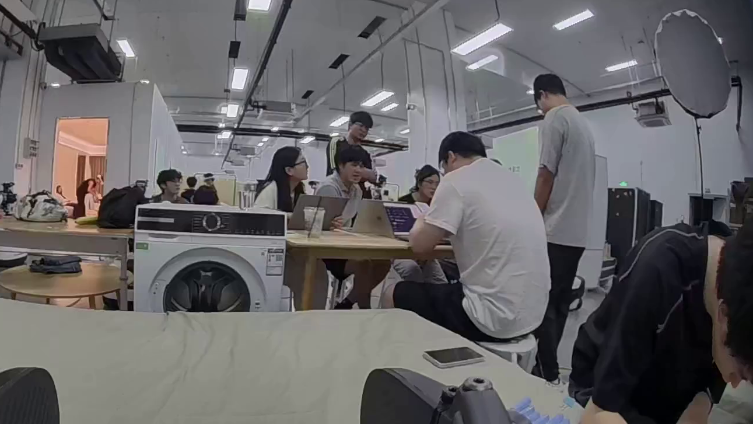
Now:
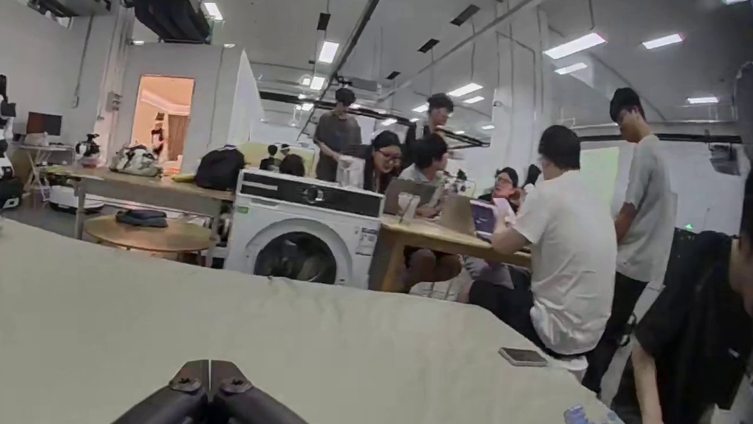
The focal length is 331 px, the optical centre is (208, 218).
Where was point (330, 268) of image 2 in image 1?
[246, 293]
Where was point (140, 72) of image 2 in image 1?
[55, 116]
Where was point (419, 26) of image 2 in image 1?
[327, 43]
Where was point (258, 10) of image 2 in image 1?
[169, 43]
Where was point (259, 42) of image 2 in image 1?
[173, 75]
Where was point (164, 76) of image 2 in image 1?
[79, 117]
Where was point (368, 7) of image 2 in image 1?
[274, 30]
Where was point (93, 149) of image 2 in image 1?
[10, 198]
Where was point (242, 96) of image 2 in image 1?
[159, 130]
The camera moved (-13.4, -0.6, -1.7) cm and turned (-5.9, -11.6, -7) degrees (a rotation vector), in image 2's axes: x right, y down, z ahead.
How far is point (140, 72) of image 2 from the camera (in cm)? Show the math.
Match in image 1: (55, 116)
Lens distortion: too large to triangulate
Depth by eye ≈ 614.7 cm
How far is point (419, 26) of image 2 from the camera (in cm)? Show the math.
Match in image 1: (327, 43)
Lens distortion: too large to triangulate
Depth by eye ≈ 610.6 cm
